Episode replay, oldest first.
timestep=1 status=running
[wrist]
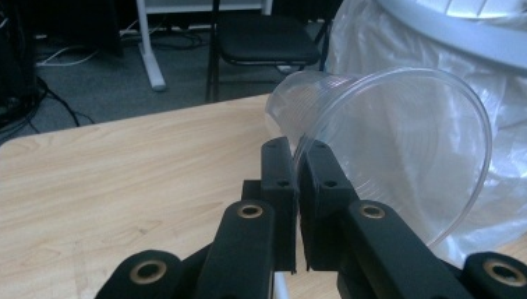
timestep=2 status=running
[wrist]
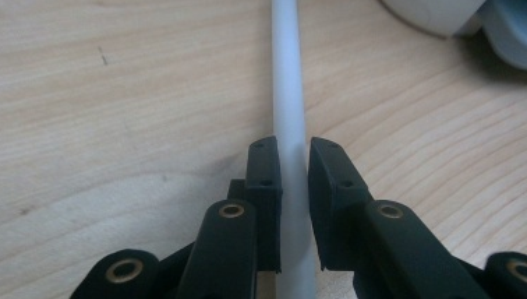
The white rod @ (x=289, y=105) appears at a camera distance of 10.9 cm.
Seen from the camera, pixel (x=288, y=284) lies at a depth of 8.3 cm.
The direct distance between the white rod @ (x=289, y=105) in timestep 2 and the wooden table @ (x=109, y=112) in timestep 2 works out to 7.5 cm.
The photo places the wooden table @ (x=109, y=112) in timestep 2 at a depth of 12.6 cm.
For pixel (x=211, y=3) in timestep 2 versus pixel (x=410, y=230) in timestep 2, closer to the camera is pixel (x=410, y=230) in timestep 2.
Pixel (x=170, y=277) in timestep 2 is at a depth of 6.4 cm.
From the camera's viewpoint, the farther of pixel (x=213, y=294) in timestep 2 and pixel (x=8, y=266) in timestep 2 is pixel (x=8, y=266) in timestep 2.
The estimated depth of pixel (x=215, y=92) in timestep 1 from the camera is 111.8 cm.
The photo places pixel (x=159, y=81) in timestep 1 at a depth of 153.4 cm.
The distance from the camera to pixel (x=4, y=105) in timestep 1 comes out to 125.1 cm.
